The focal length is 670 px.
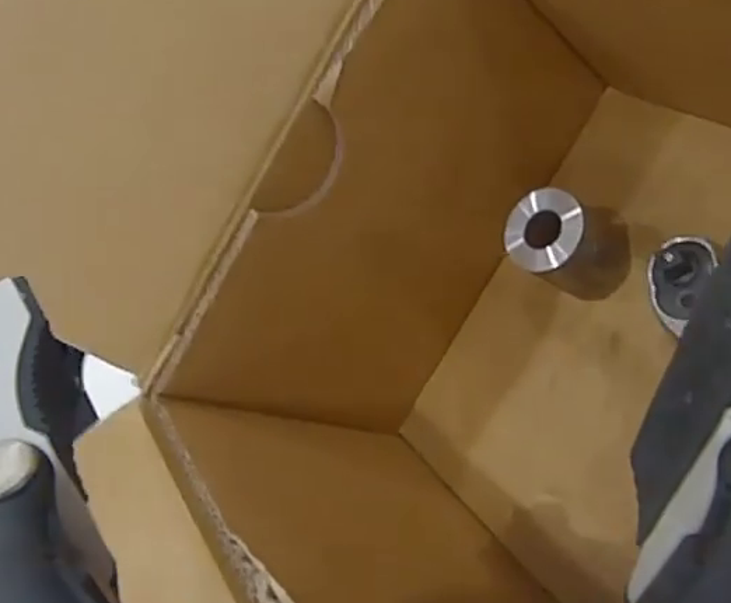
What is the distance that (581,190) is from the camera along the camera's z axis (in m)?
0.350

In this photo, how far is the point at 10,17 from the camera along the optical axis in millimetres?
255

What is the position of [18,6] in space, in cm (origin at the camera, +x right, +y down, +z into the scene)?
(-13.6, -11.0, 25.3)

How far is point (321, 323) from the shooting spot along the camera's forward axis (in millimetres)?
339

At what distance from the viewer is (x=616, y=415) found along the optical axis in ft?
1.027

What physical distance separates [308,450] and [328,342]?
0.051 meters

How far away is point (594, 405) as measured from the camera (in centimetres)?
32.2

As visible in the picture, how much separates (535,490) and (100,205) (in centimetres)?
23.5

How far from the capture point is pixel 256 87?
0.272 meters

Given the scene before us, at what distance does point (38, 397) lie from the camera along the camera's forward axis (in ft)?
0.337

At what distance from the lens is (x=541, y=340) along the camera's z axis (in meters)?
0.348

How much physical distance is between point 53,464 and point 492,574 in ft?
0.852

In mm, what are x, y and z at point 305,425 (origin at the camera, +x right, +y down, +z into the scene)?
(-34, 66, 362)

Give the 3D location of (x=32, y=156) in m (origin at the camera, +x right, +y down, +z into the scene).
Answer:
(-0.138, -0.056, 0.277)

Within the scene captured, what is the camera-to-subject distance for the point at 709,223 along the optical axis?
0.990 ft

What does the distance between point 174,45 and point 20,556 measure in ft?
0.730

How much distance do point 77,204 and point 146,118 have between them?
0.153 feet
